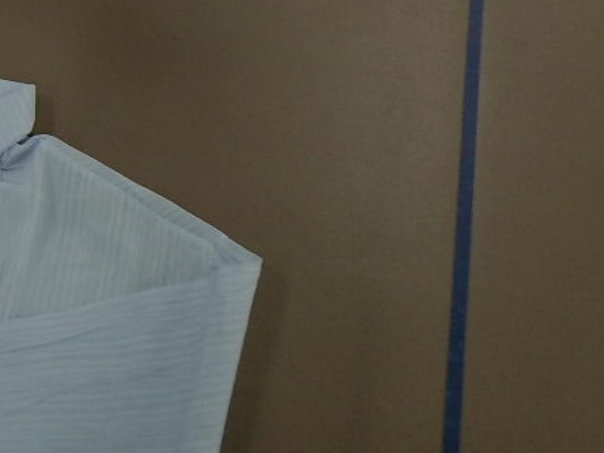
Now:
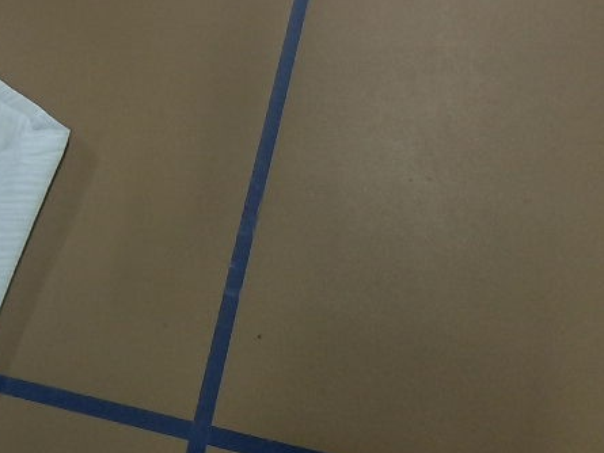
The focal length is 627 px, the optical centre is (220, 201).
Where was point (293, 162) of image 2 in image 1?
[489, 283]
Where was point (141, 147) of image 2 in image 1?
[332, 272]
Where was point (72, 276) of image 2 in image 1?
[286, 414]
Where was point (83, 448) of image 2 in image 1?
out of view
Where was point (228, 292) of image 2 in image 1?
[449, 424]
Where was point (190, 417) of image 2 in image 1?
out of view
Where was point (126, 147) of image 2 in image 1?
[317, 272]
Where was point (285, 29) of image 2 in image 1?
[456, 142]
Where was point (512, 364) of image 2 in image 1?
out of view
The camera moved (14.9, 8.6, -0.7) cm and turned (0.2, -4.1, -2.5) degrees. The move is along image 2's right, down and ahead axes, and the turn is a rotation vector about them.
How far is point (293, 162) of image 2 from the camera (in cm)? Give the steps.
Same point in image 1: (489, 283)
Lens distortion: small
With the camera's turn undone = (489, 283) rotated by (-0.2, 4.1, 2.5) degrees = (540, 301)
Shift in x = 540 − 293 = 247 px
Pixels from centre = 540 − 220 = 320 px
Depth = (focal length × move right − pixels from centre × move ahead) / shift = (627 × 14.9 − 320 × (-0.7)) / 247 = (9342.3 − (-224)) / 247 = 9566.3 / 247 = 38.7 cm
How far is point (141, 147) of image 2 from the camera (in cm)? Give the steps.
Same point in image 1: (332, 272)
Lens distortion: small
With the camera's turn undone = (332, 272) rotated by (-0.2, 4.1, 2.5) degrees = (376, 281)
Shift in x = 376 − 141 = 235 px
Pixels from centre = 376 − 220 = 156 px
Depth = (focal length × move right − pixels from centre × move ahead) / shift = (627 × 14.9 − 156 × (-0.7)) / 235 = (9342.3 − (-109.2)) / 235 = 9451.5 / 235 = 40.2 cm
